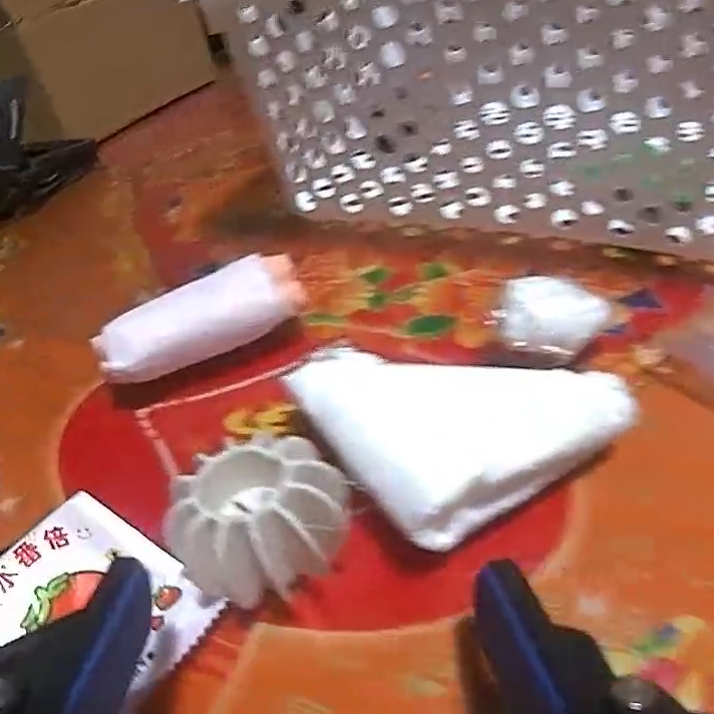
**To set a sponge in the opposite half of the image from the rolled pink-white cloth near x=201, y=321, should the robot put it in the left or right half?
[a] left [b] right**
b

**If this picture were projected onto a translucent screen, which side would the rolled pink-white cloth near x=201, y=321 be on for someone watching from behind it: right or left?
[a] left [b] right**
b

